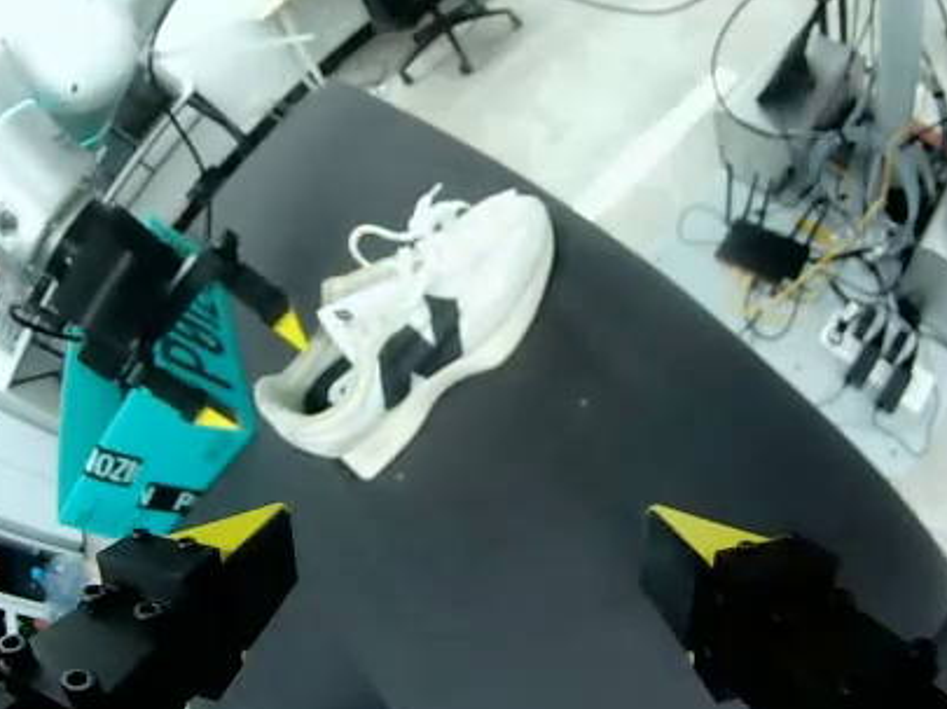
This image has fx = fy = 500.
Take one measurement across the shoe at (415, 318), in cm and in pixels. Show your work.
Real span ≈ 25.4 cm
Opposite edges: (329, 456), (493, 197)
Span in the image = √((493 − 329)² + (456 − 197)²) = 307 px
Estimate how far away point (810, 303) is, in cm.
85.9
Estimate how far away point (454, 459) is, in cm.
38.8
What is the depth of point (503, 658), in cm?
29.3
